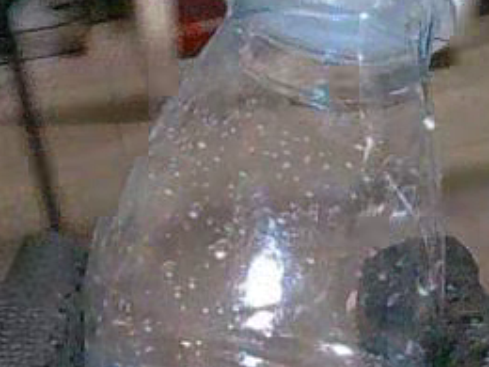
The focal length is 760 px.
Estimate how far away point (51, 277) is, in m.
0.081
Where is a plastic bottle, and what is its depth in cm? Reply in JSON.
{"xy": [264, 277], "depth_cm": 7.1}
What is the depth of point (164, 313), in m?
0.071
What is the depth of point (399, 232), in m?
0.076
